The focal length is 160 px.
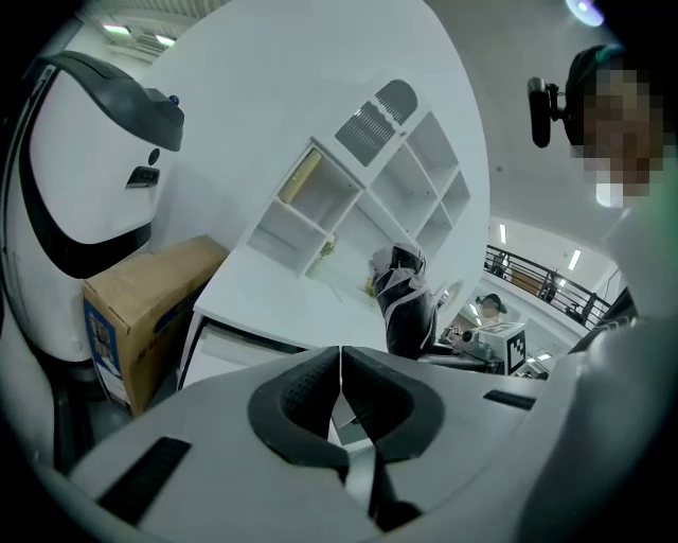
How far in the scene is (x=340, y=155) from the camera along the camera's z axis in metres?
0.569

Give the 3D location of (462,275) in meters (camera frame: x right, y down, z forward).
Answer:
(1.644, 0.064, 1.860)

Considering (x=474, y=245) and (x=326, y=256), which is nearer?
(x=326, y=256)

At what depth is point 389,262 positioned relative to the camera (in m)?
0.227

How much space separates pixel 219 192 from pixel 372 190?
34.69 inches

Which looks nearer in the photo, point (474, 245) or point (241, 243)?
point (241, 243)

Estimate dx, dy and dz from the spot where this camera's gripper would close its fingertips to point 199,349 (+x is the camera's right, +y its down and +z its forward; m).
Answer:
(-0.344, 0.135, 0.174)

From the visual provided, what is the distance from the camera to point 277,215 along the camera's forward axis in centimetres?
78.8

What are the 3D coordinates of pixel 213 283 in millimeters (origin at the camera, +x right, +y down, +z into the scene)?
(-319, 33, 337)

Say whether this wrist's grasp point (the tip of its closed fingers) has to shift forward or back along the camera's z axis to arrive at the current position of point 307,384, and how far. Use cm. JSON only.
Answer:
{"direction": "back", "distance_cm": 3.6}

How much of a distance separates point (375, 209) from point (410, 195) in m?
0.420

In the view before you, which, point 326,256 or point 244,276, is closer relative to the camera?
point 244,276

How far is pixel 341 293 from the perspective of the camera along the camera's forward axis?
1.107 meters

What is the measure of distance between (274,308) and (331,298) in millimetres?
451

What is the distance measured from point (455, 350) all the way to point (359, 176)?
0.693 metres

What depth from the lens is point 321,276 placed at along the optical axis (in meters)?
1.049

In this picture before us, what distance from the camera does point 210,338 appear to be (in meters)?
0.338

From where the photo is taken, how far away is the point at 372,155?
61.5cm

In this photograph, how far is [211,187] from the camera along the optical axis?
2.056ft

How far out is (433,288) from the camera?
5.459 feet

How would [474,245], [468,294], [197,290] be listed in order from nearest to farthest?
[197,290]
[474,245]
[468,294]

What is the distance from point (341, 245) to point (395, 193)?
529 millimetres

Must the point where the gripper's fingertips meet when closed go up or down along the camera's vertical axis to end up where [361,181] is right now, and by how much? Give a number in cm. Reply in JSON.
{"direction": "up", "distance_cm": 44.4}

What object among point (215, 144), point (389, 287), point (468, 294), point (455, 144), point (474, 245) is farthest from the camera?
point (468, 294)

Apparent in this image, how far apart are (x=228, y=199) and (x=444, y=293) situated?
89.46 inches

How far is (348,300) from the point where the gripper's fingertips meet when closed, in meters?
0.936

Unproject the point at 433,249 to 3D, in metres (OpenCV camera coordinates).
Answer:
(0.688, -0.154, 1.082)
